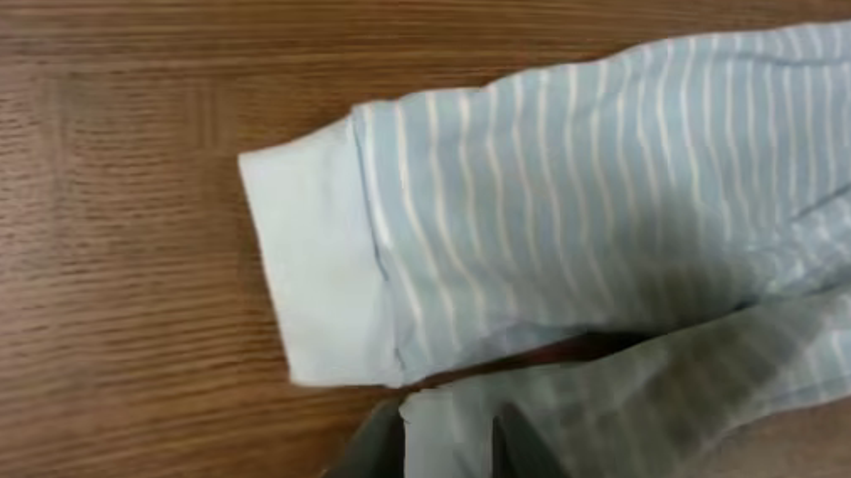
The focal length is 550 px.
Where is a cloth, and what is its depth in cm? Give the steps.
Position in the image: (712, 189)
Endpoints: (607, 57), (692, 454)
Apparent span = sqrt((692 - 607)^2 + (454 - 57)^2) = 406 px
Actual span: about 13.5 cm
Distance from the camera = focal length * actual span / apparent span = 550 * 13.5 / 406 = 18.3 cm
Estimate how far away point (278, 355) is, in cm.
15.6
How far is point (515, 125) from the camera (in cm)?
17.1
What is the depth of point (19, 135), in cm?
13.5
